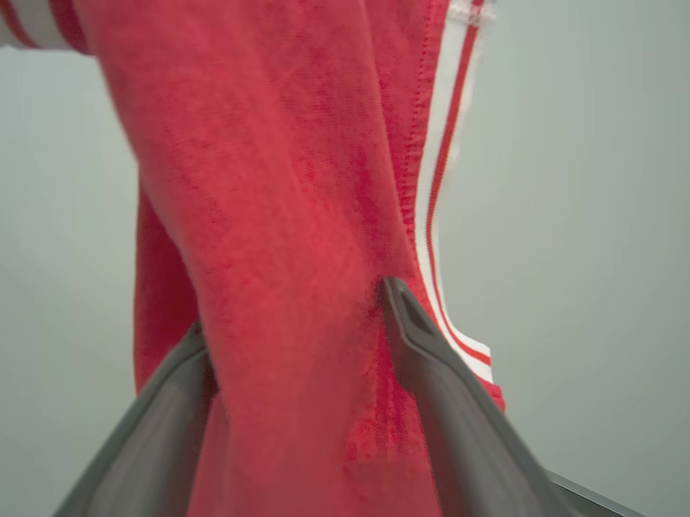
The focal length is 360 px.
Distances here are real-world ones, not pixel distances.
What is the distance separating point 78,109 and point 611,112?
567 millimetres

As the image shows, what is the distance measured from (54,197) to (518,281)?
0.579m

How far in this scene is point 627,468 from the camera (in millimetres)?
479

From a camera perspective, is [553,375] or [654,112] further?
[553,375]

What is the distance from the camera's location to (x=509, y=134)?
1.456 ft

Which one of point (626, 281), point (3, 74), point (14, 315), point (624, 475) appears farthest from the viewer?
point (624, 475)

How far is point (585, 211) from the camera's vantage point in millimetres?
428

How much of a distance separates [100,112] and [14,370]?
12.82 inches

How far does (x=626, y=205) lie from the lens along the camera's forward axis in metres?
0.406

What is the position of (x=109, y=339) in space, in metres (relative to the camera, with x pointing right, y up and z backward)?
(-0.311, -0.109, -0.426)

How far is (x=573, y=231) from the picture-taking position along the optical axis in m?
0.441

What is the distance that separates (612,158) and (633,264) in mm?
120

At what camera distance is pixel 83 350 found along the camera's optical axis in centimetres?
40.4

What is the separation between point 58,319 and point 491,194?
0.565 metres

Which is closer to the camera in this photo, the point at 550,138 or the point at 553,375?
the point at 550,138

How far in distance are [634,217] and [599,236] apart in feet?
0.119

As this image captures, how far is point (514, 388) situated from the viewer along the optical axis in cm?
53.6

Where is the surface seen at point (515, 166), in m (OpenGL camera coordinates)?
(0.207, 0.113, -0.451)

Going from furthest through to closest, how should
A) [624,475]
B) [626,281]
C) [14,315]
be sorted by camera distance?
[624,475] > [626,281] > [14,315]

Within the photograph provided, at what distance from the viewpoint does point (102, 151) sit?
1.218 ft

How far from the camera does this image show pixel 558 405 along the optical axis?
0.508 meters

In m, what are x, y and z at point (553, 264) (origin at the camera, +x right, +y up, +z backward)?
(0.256, -0.008, -0.462)
